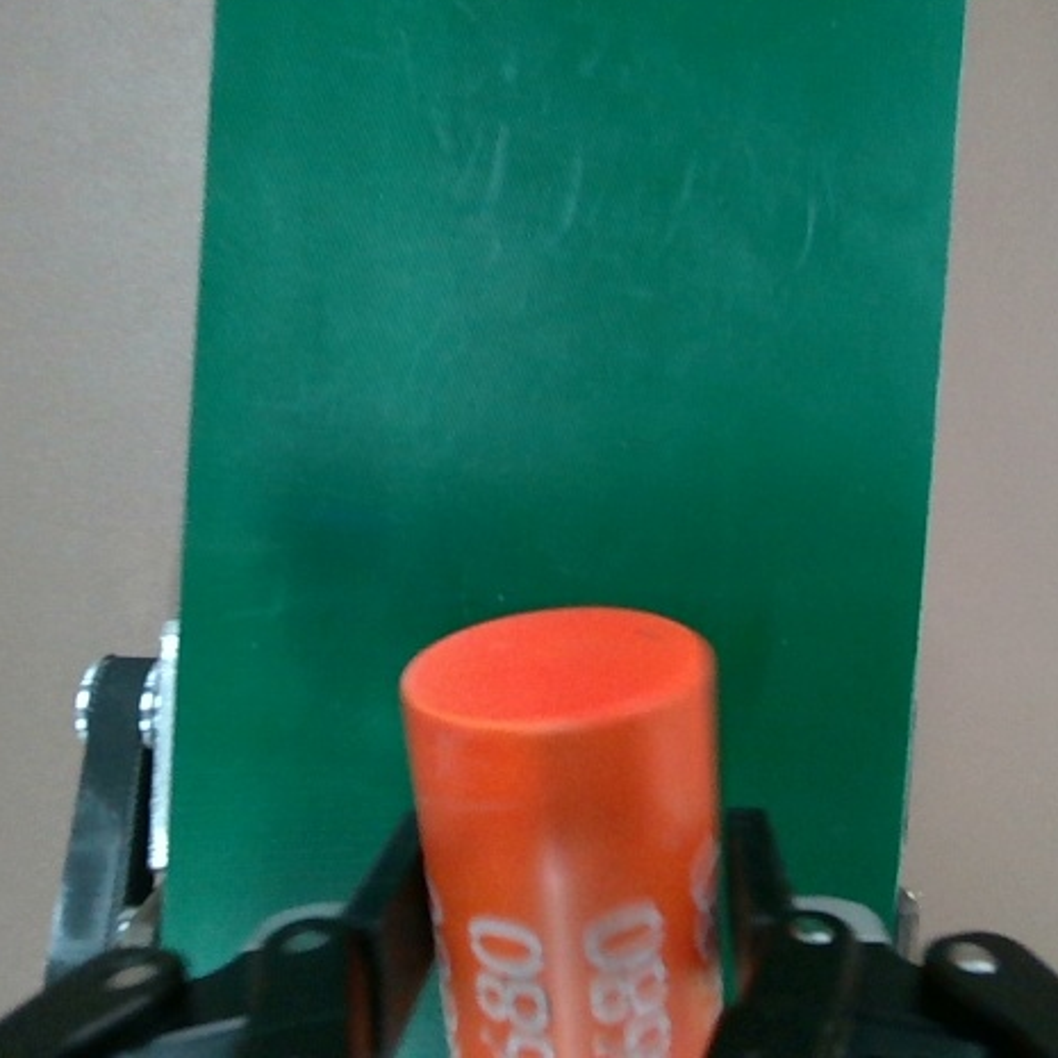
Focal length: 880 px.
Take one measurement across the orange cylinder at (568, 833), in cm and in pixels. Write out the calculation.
True span ≈ 4.4 cm
Edges: (421, 835), (717, 831)
Span in pixels = √((717 − 421)² + (835 − 831)²) = 296 px
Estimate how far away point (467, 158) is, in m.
0.17
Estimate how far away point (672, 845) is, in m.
0.12
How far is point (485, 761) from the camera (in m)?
0.12
